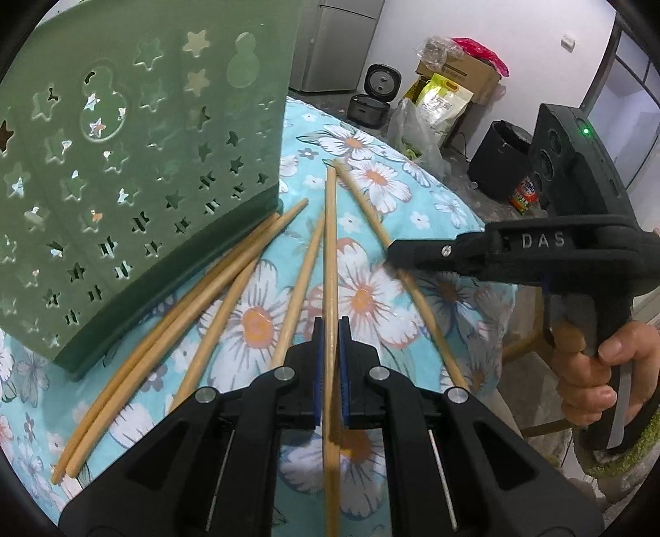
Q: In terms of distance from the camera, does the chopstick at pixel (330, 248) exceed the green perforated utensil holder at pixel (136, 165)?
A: Yes
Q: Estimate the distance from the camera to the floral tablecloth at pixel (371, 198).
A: ~19.1 cm
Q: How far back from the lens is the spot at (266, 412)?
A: ~6.1 cm
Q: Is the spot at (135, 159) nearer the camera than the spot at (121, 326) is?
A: Yes
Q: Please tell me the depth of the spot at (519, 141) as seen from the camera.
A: ~109.3 cm
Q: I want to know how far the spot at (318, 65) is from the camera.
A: ~143.8 cm
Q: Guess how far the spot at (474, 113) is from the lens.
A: ~137.0 cm
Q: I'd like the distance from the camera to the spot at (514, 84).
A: ~103.1 cm
